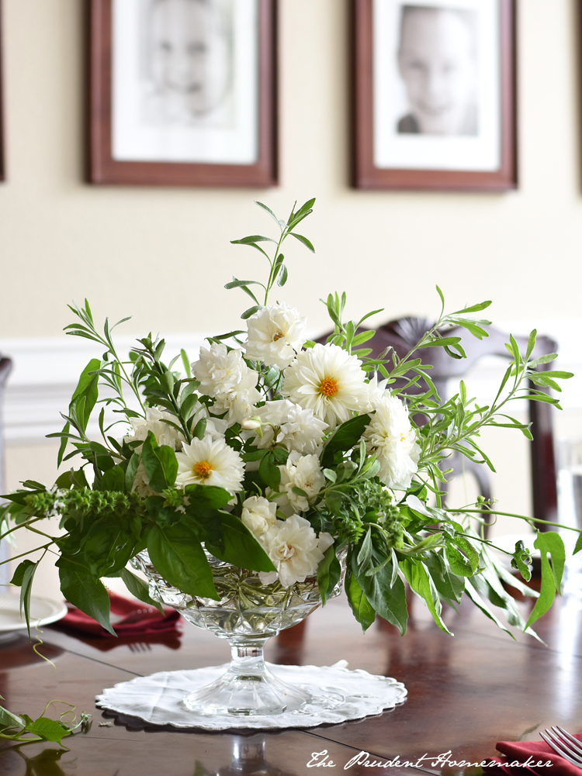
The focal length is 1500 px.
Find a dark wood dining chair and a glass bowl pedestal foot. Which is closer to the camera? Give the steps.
Dark wood dining chair: at (459, 368), depth ≈ 247.1 cm
Glass bowl pedestal foot: at (246, 686), depth ≈ 147.4 cm
Depths: 147.4 < 247.1
Closer to the camera: glass bowl pedestal foot
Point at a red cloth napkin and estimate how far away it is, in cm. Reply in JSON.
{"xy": [125, 622], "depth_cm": 182.2}
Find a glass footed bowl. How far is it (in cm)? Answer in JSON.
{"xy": [243, 634], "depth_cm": 143.0}
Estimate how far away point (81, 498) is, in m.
1.287
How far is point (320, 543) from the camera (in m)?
1.337
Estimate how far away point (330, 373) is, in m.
1.376
